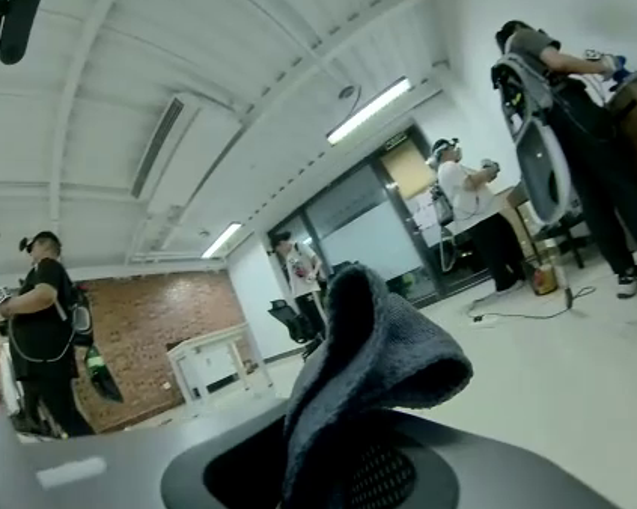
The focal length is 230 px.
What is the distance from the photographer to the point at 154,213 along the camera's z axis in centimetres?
278.3

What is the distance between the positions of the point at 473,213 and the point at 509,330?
3.454 ft

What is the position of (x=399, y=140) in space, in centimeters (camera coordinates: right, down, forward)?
(126.4, -182.3, 339.7)

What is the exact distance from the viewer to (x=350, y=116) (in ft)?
8.368

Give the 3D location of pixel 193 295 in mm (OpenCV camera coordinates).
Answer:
(-2546, 784, 4243)

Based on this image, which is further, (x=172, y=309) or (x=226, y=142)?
(x=172, y=309)

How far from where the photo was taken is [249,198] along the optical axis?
391.4 cm

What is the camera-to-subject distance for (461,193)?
1698mm

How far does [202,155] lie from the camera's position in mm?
2400

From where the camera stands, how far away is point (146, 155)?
2.038m

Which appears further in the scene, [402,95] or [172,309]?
[172,309]

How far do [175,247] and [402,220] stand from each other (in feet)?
13.642

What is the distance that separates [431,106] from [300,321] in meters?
3.580

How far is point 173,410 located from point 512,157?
5.772 meters

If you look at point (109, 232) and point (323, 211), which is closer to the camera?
point (109, 232)

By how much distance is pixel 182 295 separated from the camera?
4.058m

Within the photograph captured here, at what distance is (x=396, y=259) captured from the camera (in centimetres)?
346.3

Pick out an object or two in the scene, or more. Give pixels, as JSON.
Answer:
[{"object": "cloth", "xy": [368, 348]}]
